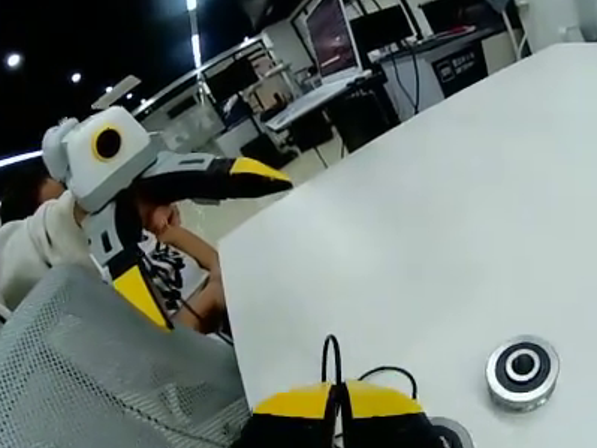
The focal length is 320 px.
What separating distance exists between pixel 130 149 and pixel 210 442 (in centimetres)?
23.8

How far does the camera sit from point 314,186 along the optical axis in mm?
545

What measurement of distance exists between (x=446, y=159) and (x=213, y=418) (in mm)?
403

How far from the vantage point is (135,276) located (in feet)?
0.624

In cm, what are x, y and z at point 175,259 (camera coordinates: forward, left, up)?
(77.0, 31.6, -9.0)

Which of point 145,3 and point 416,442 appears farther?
point 145,3

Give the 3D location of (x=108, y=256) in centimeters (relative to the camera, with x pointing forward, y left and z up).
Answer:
(19.9, 13.8, -2.2)

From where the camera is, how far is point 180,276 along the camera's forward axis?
74.7 centimetres

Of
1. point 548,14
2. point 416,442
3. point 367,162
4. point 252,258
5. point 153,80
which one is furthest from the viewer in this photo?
point 153,80

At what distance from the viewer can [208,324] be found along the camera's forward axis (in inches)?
27.02

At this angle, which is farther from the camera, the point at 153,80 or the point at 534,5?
the point at 153,80

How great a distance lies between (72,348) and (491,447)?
0.279m

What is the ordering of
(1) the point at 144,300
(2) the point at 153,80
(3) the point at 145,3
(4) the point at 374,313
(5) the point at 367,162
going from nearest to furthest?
(1) the point at 144,300 < (4) the point at 374,313 < (5) the point at 367,162 < (3) the point at 145,3 < (2) the point at 153,80

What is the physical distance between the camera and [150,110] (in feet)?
16.507

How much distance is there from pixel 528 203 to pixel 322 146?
12.575ft

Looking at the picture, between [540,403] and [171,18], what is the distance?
4.913 meters

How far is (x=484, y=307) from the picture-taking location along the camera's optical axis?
186 mm

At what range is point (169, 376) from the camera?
0.231 metres

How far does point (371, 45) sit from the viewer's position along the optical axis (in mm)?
2403

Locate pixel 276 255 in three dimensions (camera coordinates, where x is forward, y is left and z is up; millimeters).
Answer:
(410, 29, -41)

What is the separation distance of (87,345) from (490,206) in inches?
14.74

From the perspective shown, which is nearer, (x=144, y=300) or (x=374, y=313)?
(x=144, y=300)

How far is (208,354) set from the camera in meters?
0.288
